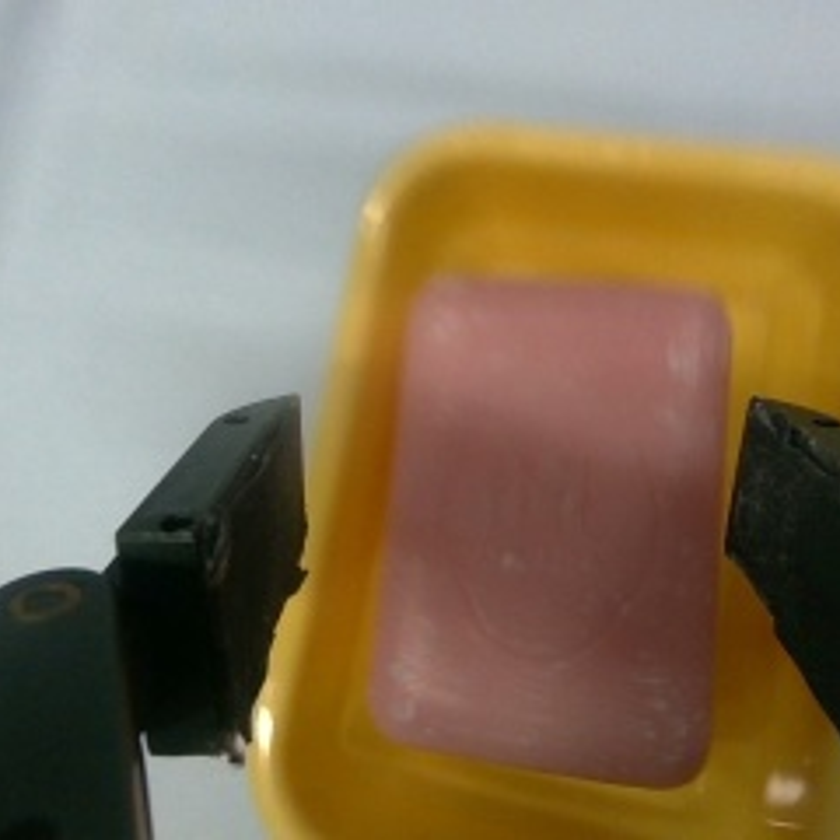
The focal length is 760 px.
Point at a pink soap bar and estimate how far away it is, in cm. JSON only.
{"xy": [551, 551], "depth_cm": 11.6}
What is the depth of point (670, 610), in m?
0.112
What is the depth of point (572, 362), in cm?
11.9
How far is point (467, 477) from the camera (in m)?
0.120
